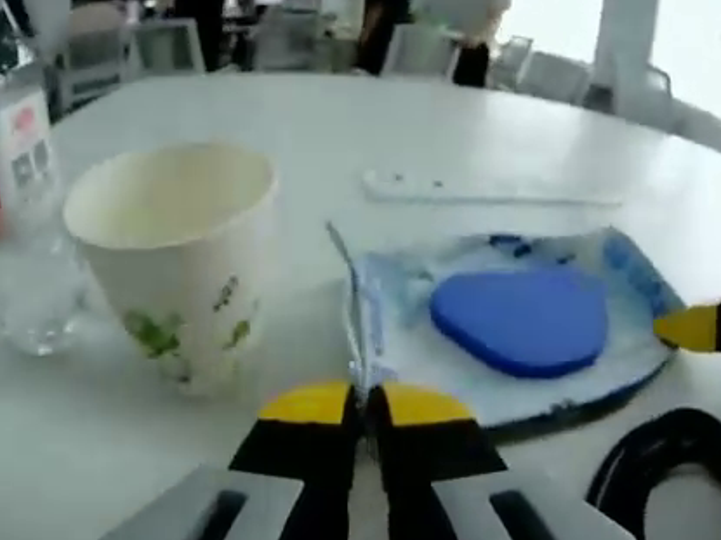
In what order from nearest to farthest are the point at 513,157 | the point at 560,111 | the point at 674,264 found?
the point at 674,264
the point at 513,157
the point at 560,111

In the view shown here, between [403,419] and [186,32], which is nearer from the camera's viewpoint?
[403,419]

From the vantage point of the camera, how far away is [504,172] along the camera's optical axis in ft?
1.13

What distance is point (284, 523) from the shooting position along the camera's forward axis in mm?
55

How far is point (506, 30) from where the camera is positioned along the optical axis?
3.23 metres

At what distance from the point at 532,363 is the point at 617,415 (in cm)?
5.5

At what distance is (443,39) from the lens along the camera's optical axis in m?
1.68

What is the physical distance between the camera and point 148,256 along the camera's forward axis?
0.259 feet

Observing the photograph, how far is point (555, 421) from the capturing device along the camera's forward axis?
5.11 inches

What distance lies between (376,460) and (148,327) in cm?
8.5

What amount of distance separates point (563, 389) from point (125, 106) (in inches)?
25.33

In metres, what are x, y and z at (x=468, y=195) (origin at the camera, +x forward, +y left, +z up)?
(0.290, -0.089, 0.060)

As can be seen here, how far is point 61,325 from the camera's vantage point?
138 mm

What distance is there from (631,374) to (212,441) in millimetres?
175

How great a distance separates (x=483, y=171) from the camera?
34.1 cm

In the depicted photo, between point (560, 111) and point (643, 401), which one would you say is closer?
point (643, 401)

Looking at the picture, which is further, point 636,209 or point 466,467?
point 636,209

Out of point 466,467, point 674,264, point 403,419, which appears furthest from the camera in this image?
point 674,264

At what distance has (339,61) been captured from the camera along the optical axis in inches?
95.93

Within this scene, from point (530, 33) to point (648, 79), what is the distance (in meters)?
2.61

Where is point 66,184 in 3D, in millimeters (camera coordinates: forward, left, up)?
(248, 266, 67)

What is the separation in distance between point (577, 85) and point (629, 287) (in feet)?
7.64

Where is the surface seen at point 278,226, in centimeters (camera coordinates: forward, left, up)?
(22.8, 5.2, 2.7)
